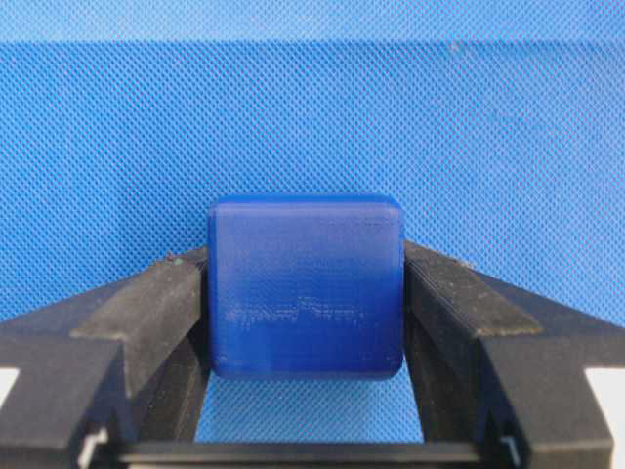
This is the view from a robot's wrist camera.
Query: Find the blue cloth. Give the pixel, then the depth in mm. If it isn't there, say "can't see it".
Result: (312, 106), 163 millimetres
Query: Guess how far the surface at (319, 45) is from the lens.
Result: Estimated at 162 millimetres.
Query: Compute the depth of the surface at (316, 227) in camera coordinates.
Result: It's about 128 millimetres away.
